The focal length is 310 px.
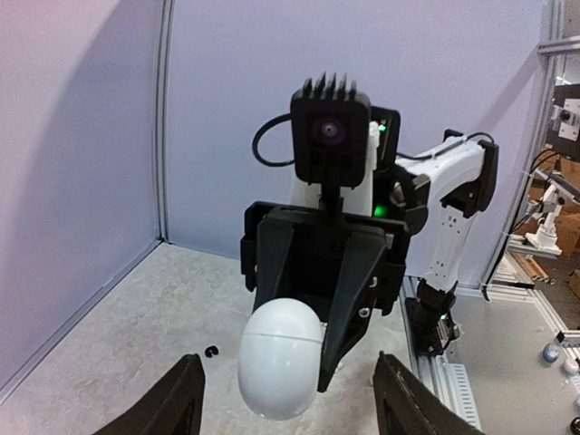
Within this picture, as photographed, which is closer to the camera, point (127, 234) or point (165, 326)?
point (165, 326)

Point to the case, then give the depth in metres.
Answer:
[282, 358], 0.078 metres

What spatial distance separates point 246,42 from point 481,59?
59.8cm

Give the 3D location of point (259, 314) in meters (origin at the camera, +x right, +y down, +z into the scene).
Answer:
(-0.009, 0.032, 0.093)

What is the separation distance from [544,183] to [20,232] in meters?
1.312

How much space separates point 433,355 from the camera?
0.573 meters

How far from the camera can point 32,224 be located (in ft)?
1.427

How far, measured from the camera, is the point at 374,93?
0.691m

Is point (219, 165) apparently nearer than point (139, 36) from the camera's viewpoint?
No

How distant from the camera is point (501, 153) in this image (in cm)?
67.0

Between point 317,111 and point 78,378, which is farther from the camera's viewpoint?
point 78,378

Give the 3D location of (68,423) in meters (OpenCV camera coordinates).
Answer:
(-0.353, 0.339, 0.328)

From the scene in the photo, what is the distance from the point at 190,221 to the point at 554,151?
1.093 meters

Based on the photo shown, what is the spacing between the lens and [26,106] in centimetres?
37.3

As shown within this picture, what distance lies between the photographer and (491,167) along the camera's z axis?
398 mm

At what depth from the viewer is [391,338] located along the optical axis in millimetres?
622

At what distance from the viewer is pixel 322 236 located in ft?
0.554

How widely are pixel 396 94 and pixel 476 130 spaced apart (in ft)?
0.753
